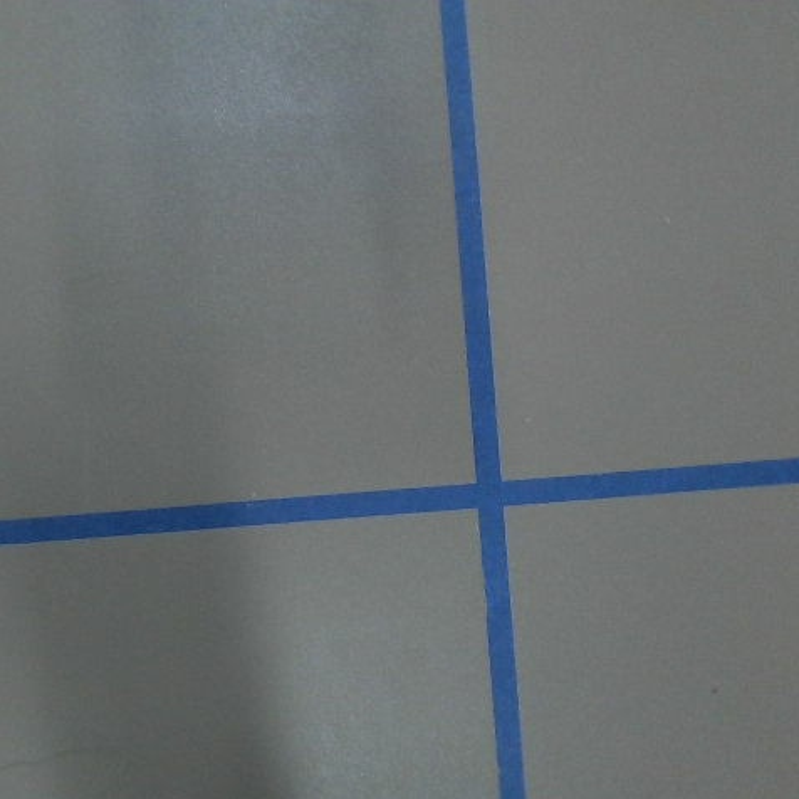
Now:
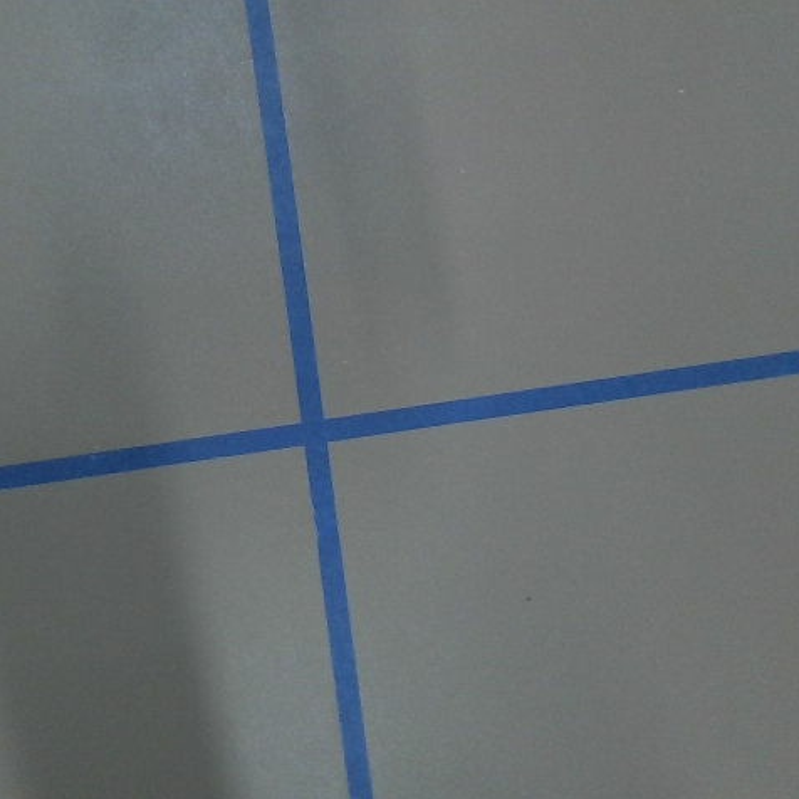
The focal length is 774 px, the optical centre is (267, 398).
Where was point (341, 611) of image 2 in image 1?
[509, 690]
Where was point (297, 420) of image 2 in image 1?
[472, 480]
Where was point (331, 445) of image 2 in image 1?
[507, 510]
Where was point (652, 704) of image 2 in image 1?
out of view
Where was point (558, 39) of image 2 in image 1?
[776, 84]
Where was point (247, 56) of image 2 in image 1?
[438, 87]
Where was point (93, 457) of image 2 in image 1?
[249, 507]
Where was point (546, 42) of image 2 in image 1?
[763, 87]
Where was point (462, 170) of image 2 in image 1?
[665, 220]
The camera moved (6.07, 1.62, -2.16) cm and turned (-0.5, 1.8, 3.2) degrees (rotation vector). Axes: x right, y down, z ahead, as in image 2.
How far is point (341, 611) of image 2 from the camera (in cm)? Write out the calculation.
In image 1: (509, 690)
Lens distortion: small
Corrected for the turn = (509, 690) rotated by (0.5, -1.8, -3.2) degrees = (497, 666)
Shift in x = 497 - 341 = 156 px
Pixels from centre = 497 - 267 = 230 px
Depth = (focal length * move right - pixels from centre * move ahead) / shift = (774 * 6.07 - 230 * (-2.16)) / 156 = (4698.18 - (-496.8)) / 156 = 5194.98 / 156 = 33.3 cm
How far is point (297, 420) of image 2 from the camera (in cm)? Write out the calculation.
In image 1: (472, 480)
Lens distortion: small
Corrected for the turn = (472, 480) rotated by (0.5, -1.8, -3.2) degrees = (450, 462)
Shift in x = 450 - 297 = 153 px
Pixels from centre = 450 - 267 = 183 px
Depth = (focal length * move right - pixels from centre * move ahead) / shift = (774 * 6.07 - 183 * (-2.16)) / 153 = (4698.18 - (-395.28)) / 153 = 5093.46 / 153 = 33.3 cm
